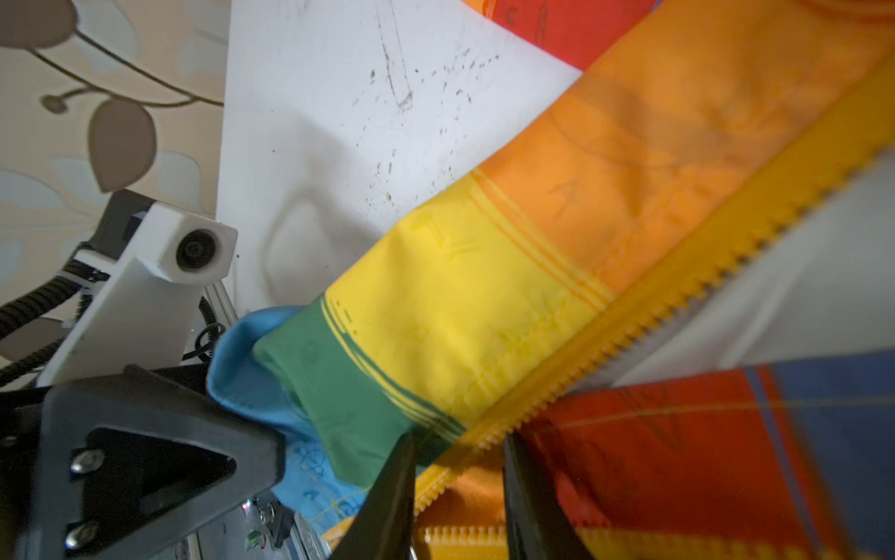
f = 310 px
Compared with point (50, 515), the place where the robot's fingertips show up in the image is higher.
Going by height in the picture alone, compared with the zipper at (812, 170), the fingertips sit lower.
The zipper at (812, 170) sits 102 mm from the gripper's fingertips.
